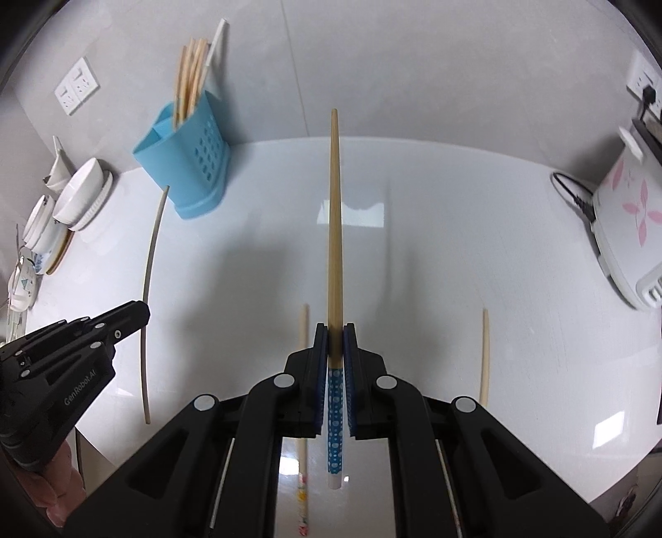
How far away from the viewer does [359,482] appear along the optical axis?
0.538 ft

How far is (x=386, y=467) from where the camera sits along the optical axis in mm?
169

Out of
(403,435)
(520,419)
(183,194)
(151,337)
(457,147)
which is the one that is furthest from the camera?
(457,147)

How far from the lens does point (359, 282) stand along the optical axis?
25.0 centimetres

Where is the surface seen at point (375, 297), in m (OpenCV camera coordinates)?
(0.036, 0.026, 0.241)

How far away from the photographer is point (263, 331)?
0.236 metres

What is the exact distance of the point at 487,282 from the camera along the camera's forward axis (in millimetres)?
234

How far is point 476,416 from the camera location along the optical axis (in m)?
0.056

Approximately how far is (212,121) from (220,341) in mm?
307

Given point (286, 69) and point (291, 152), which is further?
point (291, 152)

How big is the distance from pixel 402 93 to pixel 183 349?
0.410 meters

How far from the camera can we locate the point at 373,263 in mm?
257

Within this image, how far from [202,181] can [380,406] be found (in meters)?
0.324

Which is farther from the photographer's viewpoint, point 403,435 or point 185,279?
point 185,279

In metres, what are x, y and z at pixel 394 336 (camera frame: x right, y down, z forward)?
(0.051, 0.060, 0.223)

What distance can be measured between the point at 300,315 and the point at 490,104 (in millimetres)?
366

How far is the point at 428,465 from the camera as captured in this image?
0.136 feet

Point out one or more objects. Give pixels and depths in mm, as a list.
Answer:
- blue-dotted chopstick [335,216]: 141 mm
